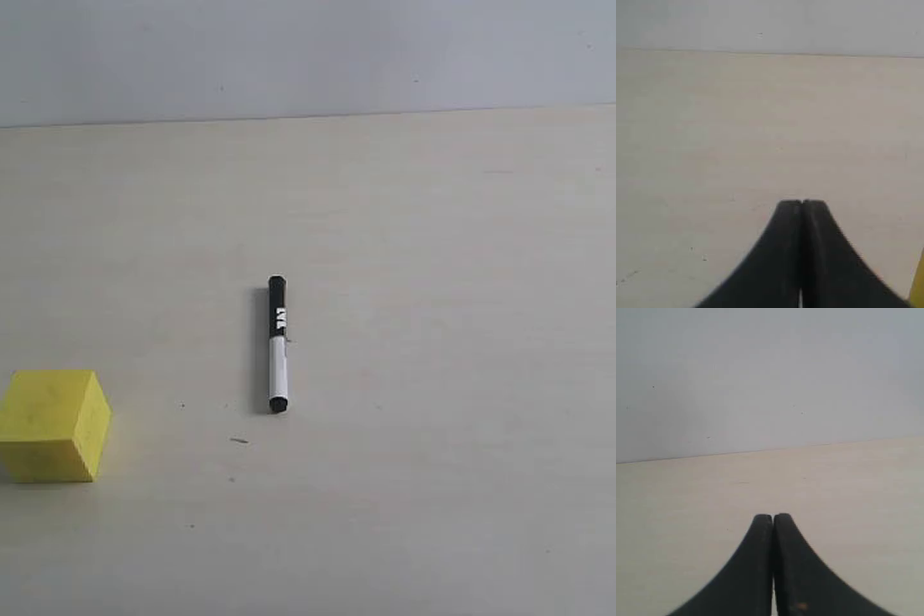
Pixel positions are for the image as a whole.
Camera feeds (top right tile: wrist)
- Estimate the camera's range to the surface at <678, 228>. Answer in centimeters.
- Roughly 37.2 centimeters.
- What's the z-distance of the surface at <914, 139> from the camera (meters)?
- Roughly 0.474 meters.
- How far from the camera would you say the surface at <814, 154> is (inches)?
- Roughly 17.8 inches.
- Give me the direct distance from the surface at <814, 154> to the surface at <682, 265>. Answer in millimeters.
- Roughly 183 millimeters.
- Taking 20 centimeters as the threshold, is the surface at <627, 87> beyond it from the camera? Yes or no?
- Yes.
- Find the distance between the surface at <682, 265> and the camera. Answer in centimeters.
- Roughly 34.0 centimeters.
